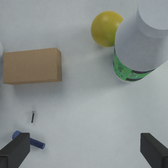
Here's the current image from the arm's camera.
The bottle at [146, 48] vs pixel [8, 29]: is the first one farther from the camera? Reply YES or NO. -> NO
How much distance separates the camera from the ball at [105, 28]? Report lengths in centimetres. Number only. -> 22.2
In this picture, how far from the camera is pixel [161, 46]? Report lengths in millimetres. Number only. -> 120
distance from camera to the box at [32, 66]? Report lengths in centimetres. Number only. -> 25.9
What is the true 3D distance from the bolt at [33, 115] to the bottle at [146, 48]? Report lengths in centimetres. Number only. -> 21.8
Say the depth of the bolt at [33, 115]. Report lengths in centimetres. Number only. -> 27.4
